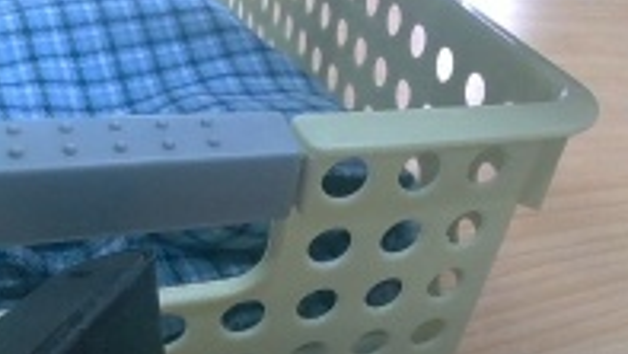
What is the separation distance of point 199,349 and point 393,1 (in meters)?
0.117

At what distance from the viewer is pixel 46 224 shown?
94mm

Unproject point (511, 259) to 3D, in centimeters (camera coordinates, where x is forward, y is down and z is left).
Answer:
(22.7, 2.8, -6.7)

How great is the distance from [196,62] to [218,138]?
12.9cm

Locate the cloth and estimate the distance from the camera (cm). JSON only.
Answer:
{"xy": [27, 23], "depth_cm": 21.8}

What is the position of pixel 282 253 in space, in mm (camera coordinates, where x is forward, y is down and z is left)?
(126, 14, 5)

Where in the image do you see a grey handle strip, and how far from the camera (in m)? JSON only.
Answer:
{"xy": [14, 180], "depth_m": 0.088}

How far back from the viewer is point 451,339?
0.547 feet

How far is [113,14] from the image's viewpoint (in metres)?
0.228

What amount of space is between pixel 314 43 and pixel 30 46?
9.1 centimetres

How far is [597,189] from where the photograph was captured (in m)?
0.277

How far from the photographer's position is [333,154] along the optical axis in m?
0.104

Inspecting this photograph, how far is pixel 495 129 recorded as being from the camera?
0.119 meters

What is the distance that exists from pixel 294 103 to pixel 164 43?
1.82 inches

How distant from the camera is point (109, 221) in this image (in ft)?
0.317

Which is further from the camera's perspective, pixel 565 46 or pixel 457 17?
pixel 565 46

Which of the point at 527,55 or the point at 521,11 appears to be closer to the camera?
the point at 527,55

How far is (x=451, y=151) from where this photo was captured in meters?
0.126

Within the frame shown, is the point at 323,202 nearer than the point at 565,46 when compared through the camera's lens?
Yes
